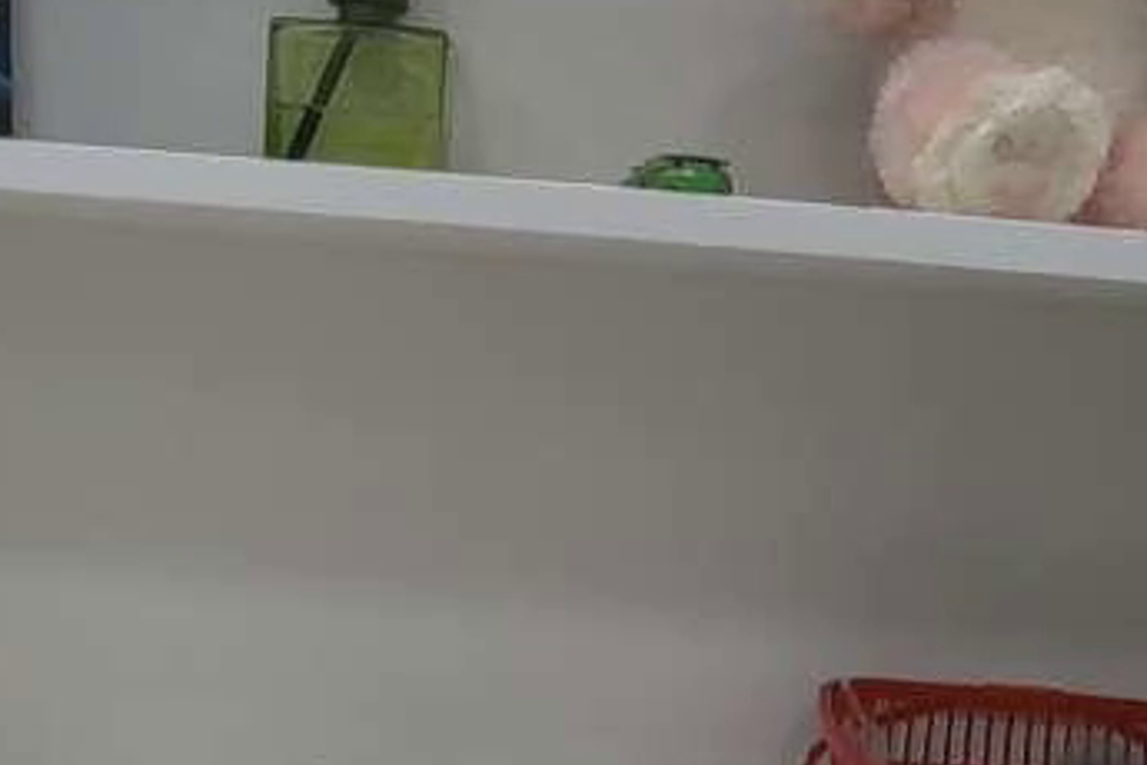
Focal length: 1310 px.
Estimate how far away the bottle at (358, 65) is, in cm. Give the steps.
Physical size ≈ 8.8 cm
Edge pixels: (272, 61), (448, 71)
Apparent size = √((448 − 272)² + (71 − 61)²) = 176 px
Depth = focal length × physical size ÷ apparent size = 1310 × 8.8 ÷ 176 = 65.5 cm
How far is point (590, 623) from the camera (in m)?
0.723
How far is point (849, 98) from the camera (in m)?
0.682
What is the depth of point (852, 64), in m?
0.676
